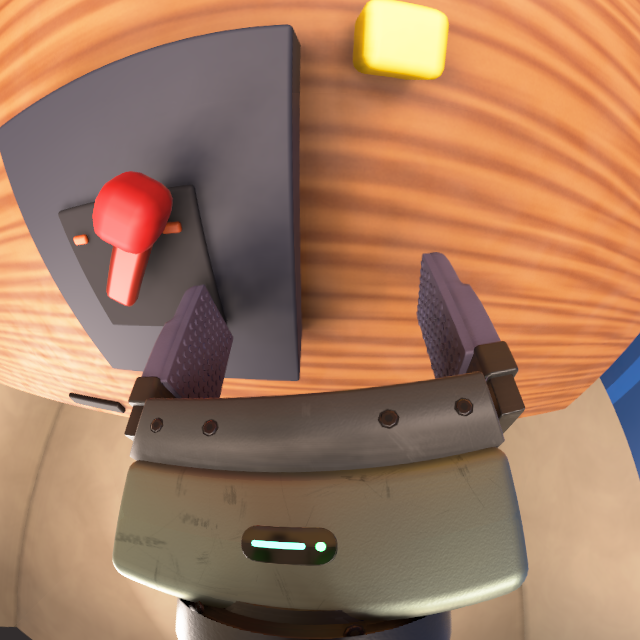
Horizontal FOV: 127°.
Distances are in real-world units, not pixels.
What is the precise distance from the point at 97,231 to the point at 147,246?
0.058 ft

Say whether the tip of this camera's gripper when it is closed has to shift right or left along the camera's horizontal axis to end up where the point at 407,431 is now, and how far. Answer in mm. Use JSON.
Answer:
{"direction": "right", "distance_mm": 21}

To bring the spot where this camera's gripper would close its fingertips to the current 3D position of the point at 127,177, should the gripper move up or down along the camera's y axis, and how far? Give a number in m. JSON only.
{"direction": "up", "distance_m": 0.032}

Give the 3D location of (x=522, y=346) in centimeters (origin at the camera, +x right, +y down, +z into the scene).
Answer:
(21.6, 2.8, 25.5)

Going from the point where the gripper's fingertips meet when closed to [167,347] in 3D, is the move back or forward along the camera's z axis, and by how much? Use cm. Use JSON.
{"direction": "back", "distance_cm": 3.4}

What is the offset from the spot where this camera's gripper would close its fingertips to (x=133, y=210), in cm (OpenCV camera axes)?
(-4.9, -2.1, -6.8)

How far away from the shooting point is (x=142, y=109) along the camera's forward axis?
73mm

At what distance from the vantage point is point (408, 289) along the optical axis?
202mm

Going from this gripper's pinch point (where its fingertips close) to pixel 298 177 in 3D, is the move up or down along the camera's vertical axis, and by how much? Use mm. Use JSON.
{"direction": "up", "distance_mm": 62}

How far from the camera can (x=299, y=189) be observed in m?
0.146

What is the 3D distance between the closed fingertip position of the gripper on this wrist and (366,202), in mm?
69

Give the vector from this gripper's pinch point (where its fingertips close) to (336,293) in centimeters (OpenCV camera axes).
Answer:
(1.4, -1.0, 7.4)

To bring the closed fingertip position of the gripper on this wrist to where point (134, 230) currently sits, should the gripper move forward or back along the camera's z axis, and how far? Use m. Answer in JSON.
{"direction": "back", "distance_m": 0.064}

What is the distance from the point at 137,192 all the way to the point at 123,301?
0.061m

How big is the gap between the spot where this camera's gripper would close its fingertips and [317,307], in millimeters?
84

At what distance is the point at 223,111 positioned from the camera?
0.260ft

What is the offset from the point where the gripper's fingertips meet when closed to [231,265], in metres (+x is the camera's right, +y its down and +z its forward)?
(-0.039, -0.016, -0.002)

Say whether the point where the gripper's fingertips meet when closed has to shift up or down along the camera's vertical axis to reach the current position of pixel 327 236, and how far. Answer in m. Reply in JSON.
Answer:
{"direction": "up", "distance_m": 0.042}

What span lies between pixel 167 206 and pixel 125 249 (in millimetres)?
18

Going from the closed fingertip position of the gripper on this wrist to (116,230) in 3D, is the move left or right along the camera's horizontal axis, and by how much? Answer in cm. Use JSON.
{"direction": "left", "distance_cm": 5.6}
